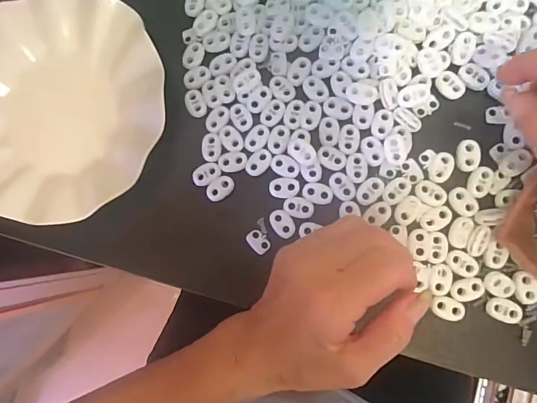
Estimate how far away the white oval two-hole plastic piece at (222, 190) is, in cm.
29.6
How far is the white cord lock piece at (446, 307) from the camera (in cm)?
26.9
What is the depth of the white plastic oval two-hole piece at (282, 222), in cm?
28.7
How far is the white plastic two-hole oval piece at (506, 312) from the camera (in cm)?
26.3
